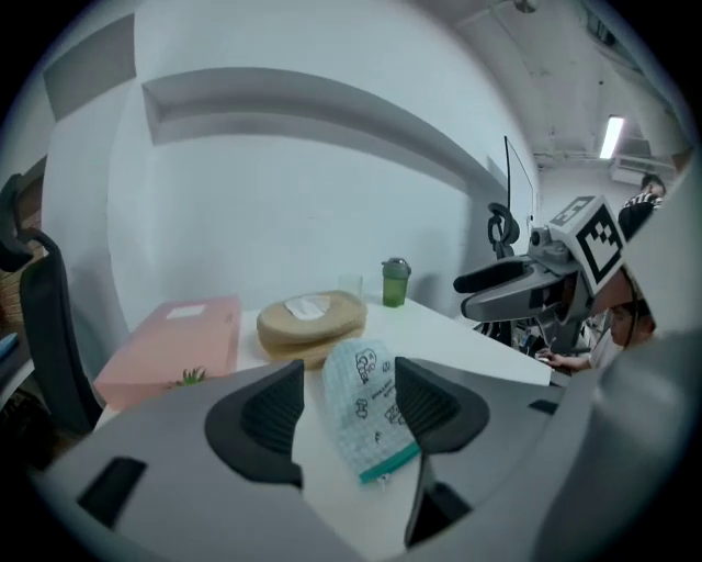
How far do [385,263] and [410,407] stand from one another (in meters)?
0.47

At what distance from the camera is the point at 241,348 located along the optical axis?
0.30 meters

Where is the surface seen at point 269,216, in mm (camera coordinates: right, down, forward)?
(-269, -211, 502)

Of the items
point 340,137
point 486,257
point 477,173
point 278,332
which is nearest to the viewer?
point 278,332

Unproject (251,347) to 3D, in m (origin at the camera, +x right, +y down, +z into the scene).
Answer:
(-0.208, 0.143, 0.308)

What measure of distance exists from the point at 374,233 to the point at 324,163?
347 mm

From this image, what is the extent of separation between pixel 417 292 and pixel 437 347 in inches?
25.28

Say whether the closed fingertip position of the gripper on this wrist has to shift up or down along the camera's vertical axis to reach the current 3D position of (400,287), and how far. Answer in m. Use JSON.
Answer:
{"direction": "up", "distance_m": 0.031}

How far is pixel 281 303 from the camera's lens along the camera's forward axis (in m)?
0.33

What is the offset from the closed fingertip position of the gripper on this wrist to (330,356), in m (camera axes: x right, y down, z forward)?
(-0.036, 0.058, 0.118)

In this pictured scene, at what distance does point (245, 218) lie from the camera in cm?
46.7

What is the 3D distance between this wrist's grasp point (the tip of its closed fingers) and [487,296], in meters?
0.13

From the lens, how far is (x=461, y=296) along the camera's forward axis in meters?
1.22

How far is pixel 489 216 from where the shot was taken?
1.22 m

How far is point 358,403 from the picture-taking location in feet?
0.59

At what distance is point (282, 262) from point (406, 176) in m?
0.69

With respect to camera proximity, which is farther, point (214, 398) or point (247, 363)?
point (247, 363)

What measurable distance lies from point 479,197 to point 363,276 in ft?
4.11

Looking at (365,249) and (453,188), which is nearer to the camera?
(365,249)

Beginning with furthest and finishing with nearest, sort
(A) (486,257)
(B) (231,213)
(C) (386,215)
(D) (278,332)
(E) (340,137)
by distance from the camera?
(A) (486,257) → (C) (386,215) → (E) (340,137) → (B) (231,213) → (D) (278,332)

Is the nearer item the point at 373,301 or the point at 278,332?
the point at 278,332

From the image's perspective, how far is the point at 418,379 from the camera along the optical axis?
0.218ft

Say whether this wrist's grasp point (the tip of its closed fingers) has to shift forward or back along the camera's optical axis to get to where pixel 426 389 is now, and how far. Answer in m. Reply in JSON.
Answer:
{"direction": "back", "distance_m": 0.049}

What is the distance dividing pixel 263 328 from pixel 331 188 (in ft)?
1.77

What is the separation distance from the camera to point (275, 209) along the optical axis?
504 millimetres

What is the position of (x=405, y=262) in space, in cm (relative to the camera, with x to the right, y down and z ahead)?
(17.3, -5.4, 50.0)

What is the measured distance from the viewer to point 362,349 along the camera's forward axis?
223 mm
